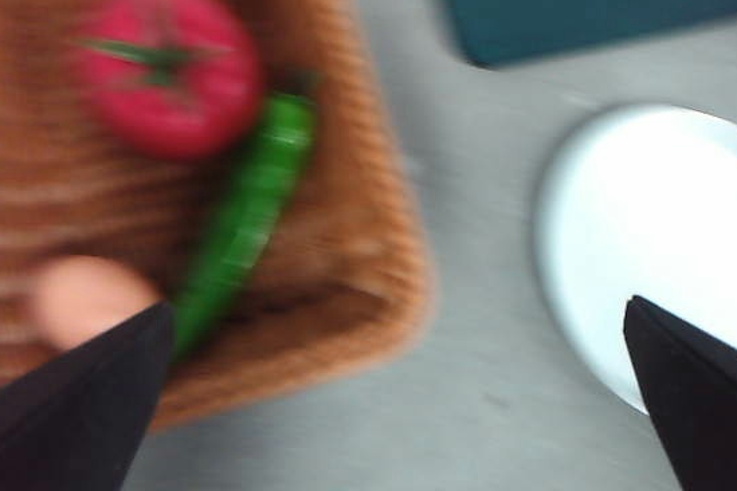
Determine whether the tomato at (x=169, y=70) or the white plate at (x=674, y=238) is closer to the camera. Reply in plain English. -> In the depth comparison of the tomato at (x=169, y=70) and the white plate at (x=674, y=238), the closer one is the tomato.
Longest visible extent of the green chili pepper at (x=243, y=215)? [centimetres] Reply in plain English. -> The estimate for the length of the green chili pepper at (x=243, y=215) is 13.8 centimetres.
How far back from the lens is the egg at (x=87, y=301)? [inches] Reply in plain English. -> The camera sees the egg at (x=87, y=301) at a depth of 10.4 inches.
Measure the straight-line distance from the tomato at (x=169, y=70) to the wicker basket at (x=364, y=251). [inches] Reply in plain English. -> The tomato at (x=169, y=70) and the wicker basket at (x=364, y=251) sit about 4.9 inches from each other.
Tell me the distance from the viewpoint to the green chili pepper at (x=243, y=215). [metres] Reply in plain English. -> From where the picture was taken, the green chili pepper at (x=243, y=215) is about 0.297 metres away.
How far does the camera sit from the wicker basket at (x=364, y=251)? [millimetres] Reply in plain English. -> Looking through the camera, the wicker basket at (x=364, y=251) is about 302 millimetres away.
